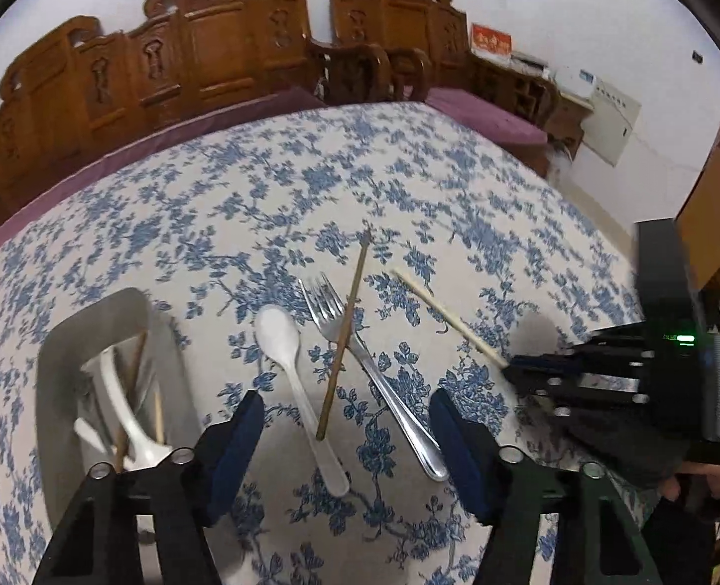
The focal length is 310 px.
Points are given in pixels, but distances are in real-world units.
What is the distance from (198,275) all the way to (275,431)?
0.16m

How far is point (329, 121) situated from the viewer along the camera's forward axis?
1.648 ft

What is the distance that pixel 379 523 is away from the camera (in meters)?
0.15

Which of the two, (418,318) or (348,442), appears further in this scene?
(418,318)

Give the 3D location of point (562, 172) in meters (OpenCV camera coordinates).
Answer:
(1.145, -0.701, 1.363)

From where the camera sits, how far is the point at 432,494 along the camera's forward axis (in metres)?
0.16

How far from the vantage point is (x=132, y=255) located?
10.78 inches

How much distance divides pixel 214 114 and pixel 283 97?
0.25 m

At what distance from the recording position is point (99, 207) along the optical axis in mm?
338

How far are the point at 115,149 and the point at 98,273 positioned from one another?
93.2cm

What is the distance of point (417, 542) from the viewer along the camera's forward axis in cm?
13.9

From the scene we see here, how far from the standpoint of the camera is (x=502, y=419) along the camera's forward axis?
19.2 cm

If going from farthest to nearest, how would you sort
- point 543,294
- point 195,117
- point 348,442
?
point 195,117, point 543,294, point 348,442

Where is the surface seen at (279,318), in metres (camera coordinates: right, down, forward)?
(-0.059, 0.019, 0.218)

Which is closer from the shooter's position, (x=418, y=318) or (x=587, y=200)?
(x=418, y=318)

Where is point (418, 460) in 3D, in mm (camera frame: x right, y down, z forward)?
(39, 107, 174)

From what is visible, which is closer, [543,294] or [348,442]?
[348,442]

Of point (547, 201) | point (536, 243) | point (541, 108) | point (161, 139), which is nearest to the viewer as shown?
point (536, 243)

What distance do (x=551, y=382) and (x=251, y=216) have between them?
1.043 ft

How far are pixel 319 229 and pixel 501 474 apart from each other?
10.78 inches

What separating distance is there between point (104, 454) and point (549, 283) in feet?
1.43

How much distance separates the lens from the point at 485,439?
0.08 m

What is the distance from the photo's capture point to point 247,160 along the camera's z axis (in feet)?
1.31
